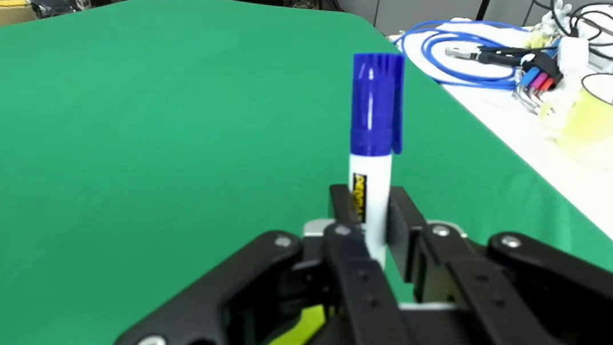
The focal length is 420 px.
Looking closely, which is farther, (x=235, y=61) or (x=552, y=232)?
(x=235, y=61)

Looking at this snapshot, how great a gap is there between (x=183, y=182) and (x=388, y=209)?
28.5cm

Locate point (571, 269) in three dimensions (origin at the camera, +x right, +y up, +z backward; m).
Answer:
(0.068, -0.025, -0.110)

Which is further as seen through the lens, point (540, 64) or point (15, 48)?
point (540, 64)

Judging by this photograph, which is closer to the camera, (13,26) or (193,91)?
(193,91)

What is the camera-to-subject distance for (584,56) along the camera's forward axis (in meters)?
0.65

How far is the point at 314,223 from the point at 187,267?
0.22 metres

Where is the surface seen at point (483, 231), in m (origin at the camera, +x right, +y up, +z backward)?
(0.162, -0.054, -0.391)

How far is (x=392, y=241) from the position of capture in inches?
6.47

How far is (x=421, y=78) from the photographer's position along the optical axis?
2.031 feet

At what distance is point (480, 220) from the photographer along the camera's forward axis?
0.40 metres

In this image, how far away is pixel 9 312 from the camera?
293 mm

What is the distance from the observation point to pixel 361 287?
0.09 metres

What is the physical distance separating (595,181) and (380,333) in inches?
20.56

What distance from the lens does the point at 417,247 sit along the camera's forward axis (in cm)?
13.4

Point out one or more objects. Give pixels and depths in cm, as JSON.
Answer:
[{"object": "marker", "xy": [372, 164], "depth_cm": 16.2}]

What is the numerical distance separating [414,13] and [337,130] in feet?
5.86

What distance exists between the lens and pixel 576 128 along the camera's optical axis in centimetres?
50.8
